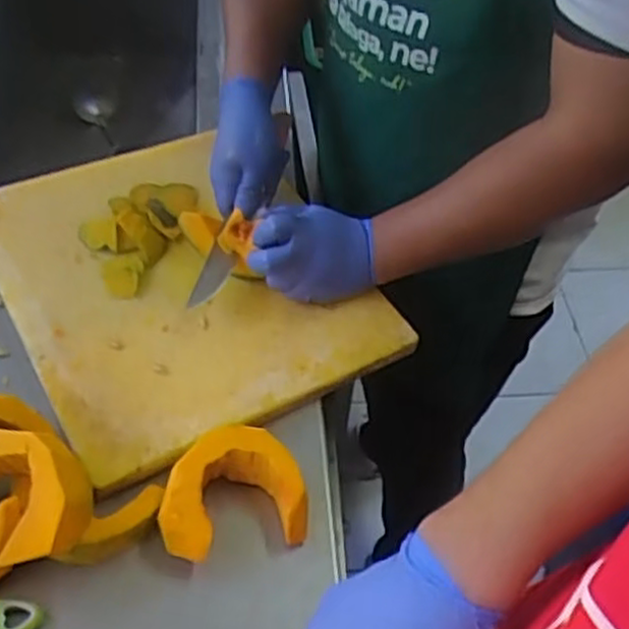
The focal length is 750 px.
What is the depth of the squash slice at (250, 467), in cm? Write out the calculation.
Edge pixels: (158, 511), (308, 510)
Physical size ~ 12.4 cm
Apparent size = sqrt((308 - 158)**2 + (511 - 510)**2) = 150 px
Depth = focal length * physical size / apparent size = 750 * 12.4 / 150 = 62.0 cm
